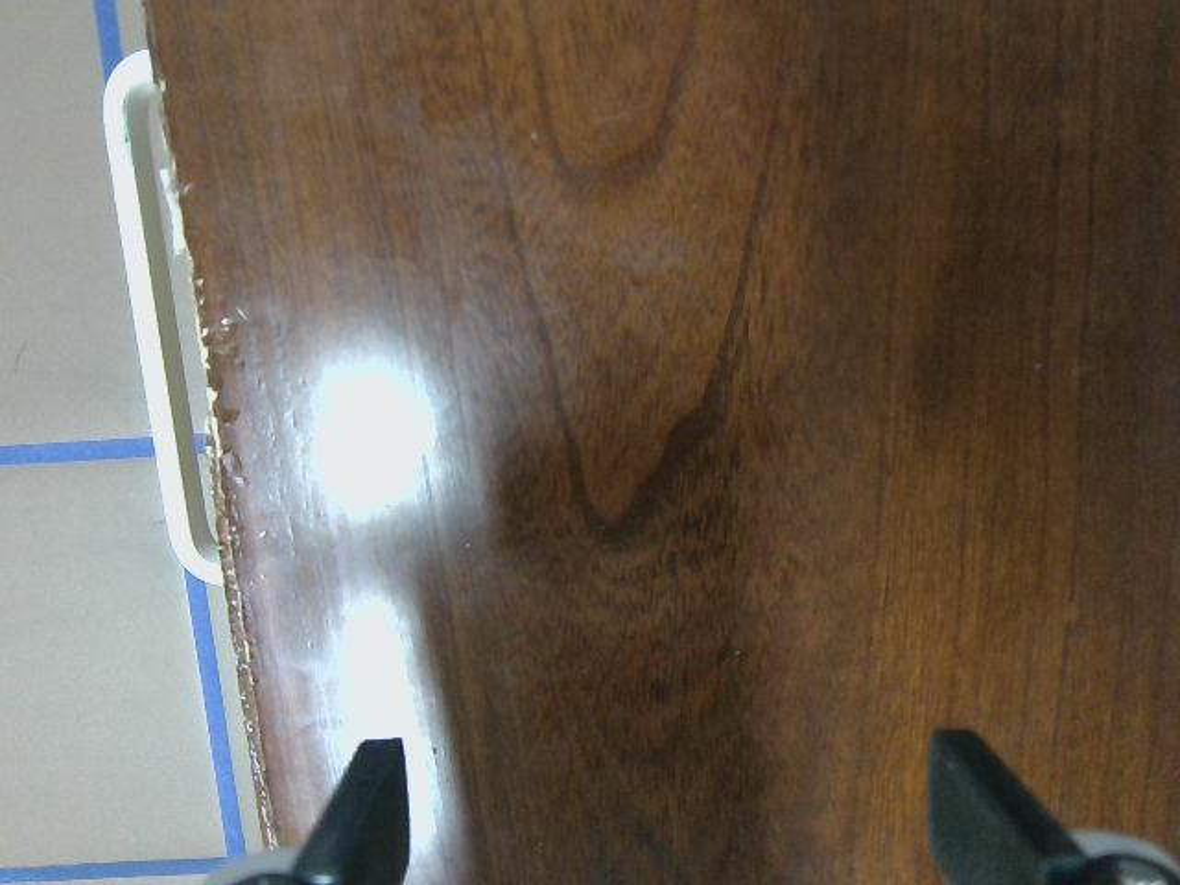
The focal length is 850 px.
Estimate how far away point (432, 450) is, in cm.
21.9
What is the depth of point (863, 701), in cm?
23.4
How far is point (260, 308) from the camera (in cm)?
21.2
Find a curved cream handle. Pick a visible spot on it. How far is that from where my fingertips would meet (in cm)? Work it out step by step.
Where the fingertips would meet: at (661, 752), depth: about 16.0 cm
Curved cream handle: at (129, 96), depth: about 25.5 cm
Ahead = object depth - fingertip depth = 25.5 - 16.0 = 9.5 cm
Right of the fingertips: about -15.1 cm
Down from the fingertips: about -16.2 cm
Total distance = sqrt(ahead^2 + right^2 + down^2) = sqrt(9.5^2 + (-15.1)^2 + (-16.2)^2) = 24.1 cm
